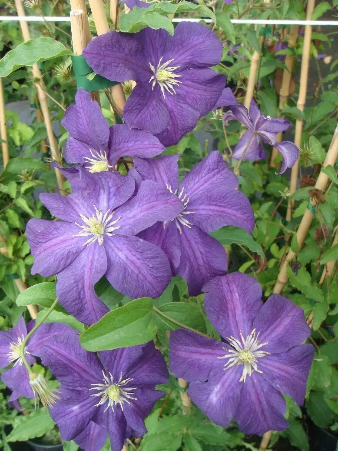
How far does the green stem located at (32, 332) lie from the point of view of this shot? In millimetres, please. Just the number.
427

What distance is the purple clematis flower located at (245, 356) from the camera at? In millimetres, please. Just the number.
456

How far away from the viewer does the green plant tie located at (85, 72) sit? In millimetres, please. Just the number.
413

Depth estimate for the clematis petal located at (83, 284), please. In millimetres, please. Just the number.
407

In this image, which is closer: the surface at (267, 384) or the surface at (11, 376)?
surface at (267, 384)

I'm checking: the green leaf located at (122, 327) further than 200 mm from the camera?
yes

